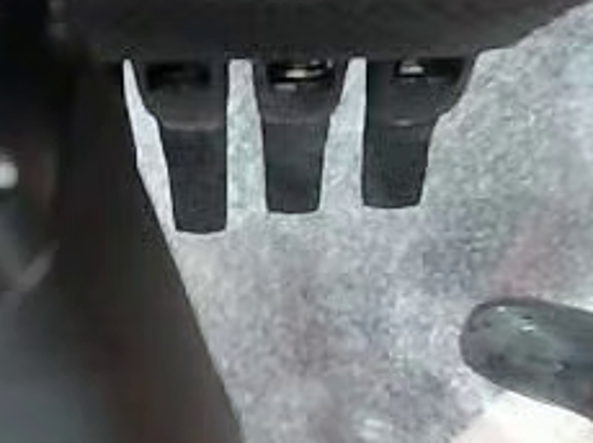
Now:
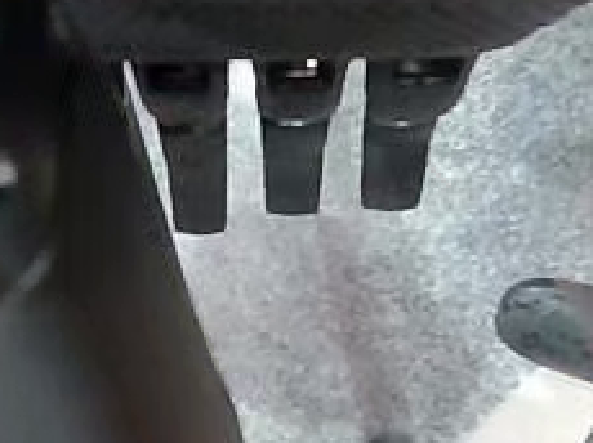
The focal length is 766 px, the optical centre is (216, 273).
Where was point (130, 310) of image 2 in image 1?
on the gripper
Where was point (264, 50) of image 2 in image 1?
on the gripper
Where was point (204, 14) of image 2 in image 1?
on the gripper
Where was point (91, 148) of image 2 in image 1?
on the gripper
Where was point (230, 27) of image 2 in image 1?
on the gripper
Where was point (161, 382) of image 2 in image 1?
on the gripper
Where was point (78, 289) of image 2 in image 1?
on the gripper
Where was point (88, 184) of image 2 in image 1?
on the gripper
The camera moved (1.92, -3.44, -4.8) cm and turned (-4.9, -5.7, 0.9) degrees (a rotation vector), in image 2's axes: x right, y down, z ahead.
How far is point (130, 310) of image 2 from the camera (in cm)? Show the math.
Same point in image 1: it moves with the camera, so can't triangulate
Depth ≈ 6.6 cm
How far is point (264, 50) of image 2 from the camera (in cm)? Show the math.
Same point in image 1: it moves with the camera, so can't triangulate
Depth ≈ 7.2 cm
